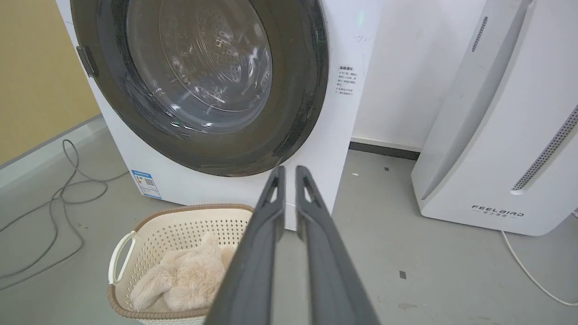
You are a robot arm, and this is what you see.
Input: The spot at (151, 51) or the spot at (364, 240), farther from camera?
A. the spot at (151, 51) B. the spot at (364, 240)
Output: B.
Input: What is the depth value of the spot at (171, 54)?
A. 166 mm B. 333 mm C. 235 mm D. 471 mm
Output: D.
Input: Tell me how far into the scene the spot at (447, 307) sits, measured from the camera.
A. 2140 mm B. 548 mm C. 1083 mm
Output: B.
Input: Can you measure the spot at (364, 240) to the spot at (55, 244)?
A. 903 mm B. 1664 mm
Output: A.
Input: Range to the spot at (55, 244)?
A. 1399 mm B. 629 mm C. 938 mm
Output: B.
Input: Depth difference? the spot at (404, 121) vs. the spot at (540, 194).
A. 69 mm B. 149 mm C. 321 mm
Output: C.
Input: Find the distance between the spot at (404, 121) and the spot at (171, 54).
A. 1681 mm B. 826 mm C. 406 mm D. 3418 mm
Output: B.
